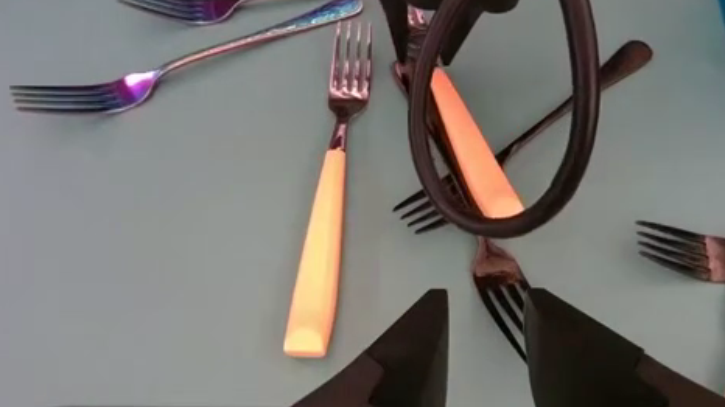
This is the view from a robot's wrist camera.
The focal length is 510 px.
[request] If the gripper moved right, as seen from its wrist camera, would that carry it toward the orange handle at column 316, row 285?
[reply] No
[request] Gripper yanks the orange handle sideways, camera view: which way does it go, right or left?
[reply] Right
